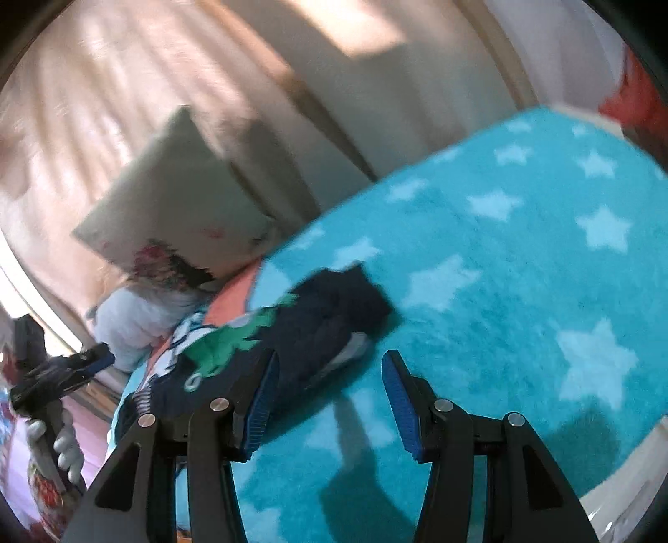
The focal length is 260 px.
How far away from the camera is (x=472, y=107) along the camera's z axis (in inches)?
10.68

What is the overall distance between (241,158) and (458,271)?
0.319m

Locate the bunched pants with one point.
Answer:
[330, 309]

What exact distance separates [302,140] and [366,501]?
0.375m

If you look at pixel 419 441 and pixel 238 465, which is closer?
pixel 419 441

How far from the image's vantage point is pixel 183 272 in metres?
0.378

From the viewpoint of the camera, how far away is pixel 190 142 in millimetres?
249

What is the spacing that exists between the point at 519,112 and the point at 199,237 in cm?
53.4

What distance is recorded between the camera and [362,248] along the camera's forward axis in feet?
0.824

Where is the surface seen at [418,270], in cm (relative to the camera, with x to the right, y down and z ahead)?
(6.5, -1.1, 18.5)

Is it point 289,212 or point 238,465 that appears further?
point 289,212

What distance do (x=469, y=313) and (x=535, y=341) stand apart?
45mm

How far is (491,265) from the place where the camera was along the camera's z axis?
0.143 m

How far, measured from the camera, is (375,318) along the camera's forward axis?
0.168 metres

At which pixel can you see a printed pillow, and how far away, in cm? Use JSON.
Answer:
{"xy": [175, 209], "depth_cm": 29.8}

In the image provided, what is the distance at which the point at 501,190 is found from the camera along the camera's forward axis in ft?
0.586

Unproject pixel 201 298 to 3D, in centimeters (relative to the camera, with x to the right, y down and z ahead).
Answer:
(-25.4, 2.9, 45.9)

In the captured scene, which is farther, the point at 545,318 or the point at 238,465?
the point at 238,465

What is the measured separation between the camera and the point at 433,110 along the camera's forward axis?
28.6 cm
